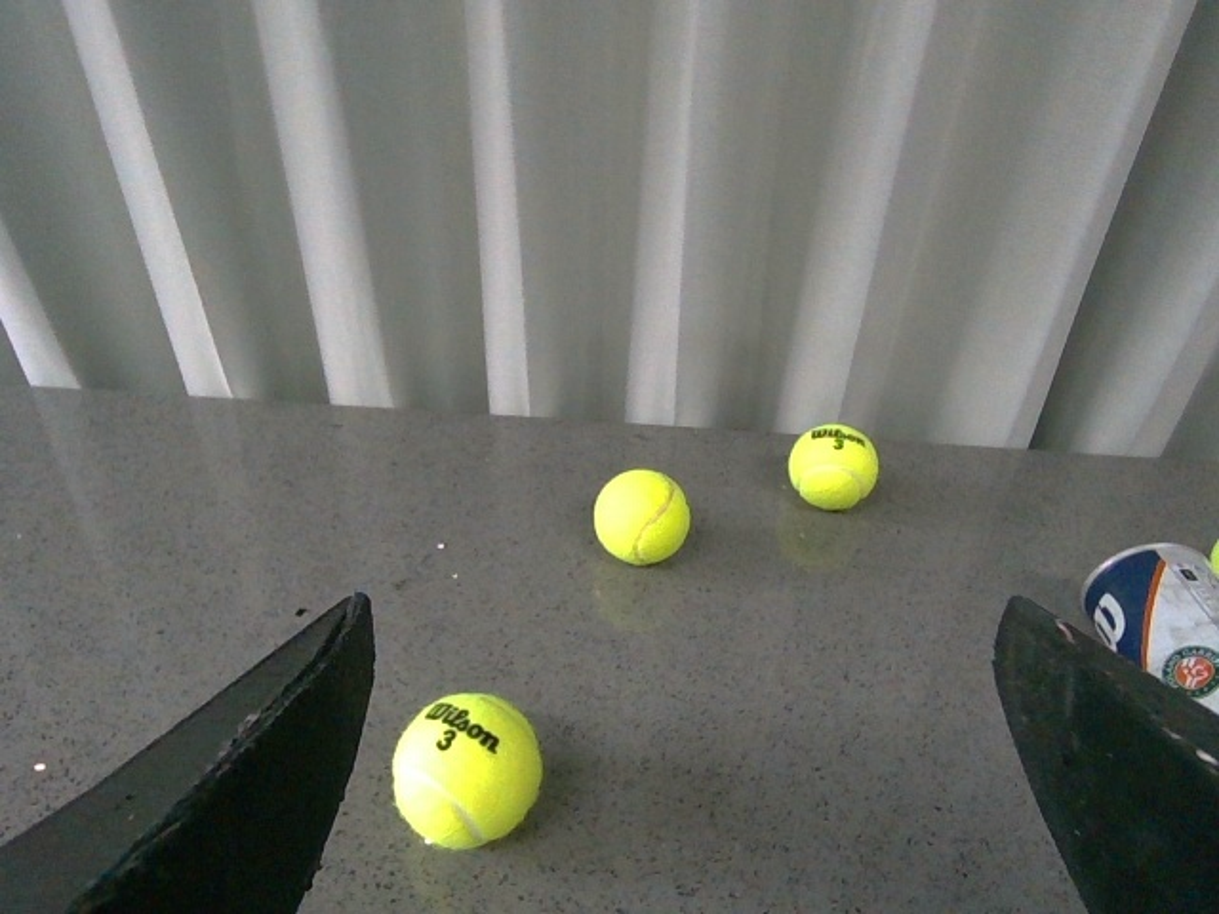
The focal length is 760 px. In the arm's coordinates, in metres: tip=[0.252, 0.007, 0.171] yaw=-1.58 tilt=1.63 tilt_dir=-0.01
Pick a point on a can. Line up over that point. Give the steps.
Can: pixel (1153, 595)
Where the gripper would land: below the picture
Gap right in the picture: about 0.280 m
Gap up in the picture: about 0.242 m
Picture right, in the arm's axes = (cos(yaw), sin(yaw)) = (cos(-1.58), sin(-1.58)) = (-0.009, -1.000)
Picture up, in the arm's axes = (-sin(yaw), cos(yaw)) = (1.000, -0.009)
Move = gap right * picture right + gap up * picture up = 0.280 * (-0.009, -1.000) + 0.242 * (1.000, -0.009) = (0.239, -0.282) m
New position = tip + move = (0.252, 0.007) + (0.239, -0.282) = (0.491, -0.275) m
Length of the move = sqrt(0.239^2 + (-0.282)^2) = 0.370 m
Lined up before the move (within 0.02 m)? 0.370 >= 0.02, so no
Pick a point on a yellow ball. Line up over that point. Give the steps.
Yellow ball: pixel (467, 756)
Where the gripper would land: below the picture
Gap right in the picture: about -0.063 m
Gap up in the picture: about 0.154 m
Picture right, in the arm's axes = (cos(yaw), sin(yaw)) = (cos(-1.58), sin(-1.58)) = (-0.009, -1.000)
Picture up, in the arm's axes = (-sin(yaw), cos(yaw)) = (1.000, -0.009)
Move = gap right * picture right + gap up * picture up = -0.063 * (-0.009, -1.000) + 0.154 * (1.000, -0.009) = (0.155, 0.062) m
New position = tip + move = (0.252, 0.007) + (0.155, 0.062) = (0.407, 0.069) m
Length of the move = sqrt(0.155^2 + 0.062^2) = 0.167 m
Lined up before the move (within 0.02 m)? 0.167 >= 0.02, so no
